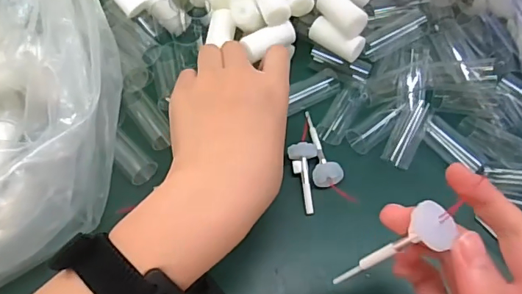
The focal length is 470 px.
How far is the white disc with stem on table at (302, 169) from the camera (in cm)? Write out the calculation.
Edge pixels: (291, 144), (313, 213)
Actual span ~ 5.1 cm
Span in the image = sqrt((313 - 291)**2 + (213 - 144)**2) = 72 px
Distance from the camera = focal length * actual span / span in the image = 470 * 5.1 / 72 = 33.3 cm
